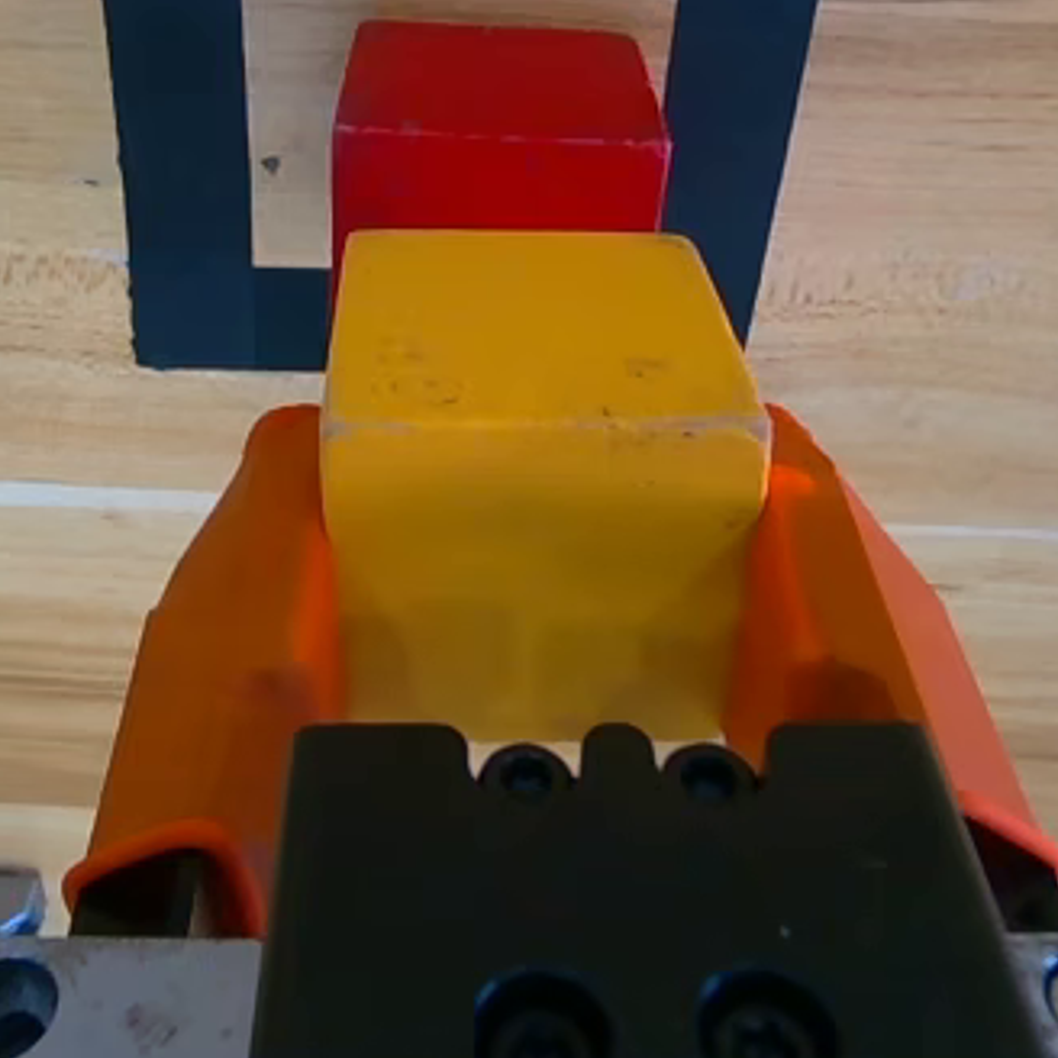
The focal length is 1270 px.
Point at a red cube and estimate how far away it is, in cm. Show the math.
Position in the image: (498, 130)
Edges: (333, 159), (669, 159)
Apparent size = 669 − 333 = 336 px
Actual size ≈ 3.9 cm
Distance = focal length × actual size / apparent size = 1270 × 3.9 / 336 = 14.7 cm
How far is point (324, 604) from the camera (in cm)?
11.6
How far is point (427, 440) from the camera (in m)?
0.114
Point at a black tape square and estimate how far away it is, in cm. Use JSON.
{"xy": [182, 62], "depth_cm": 18.5}
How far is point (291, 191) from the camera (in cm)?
19.6
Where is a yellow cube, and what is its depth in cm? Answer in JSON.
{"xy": [549, 424], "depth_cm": 11.3}
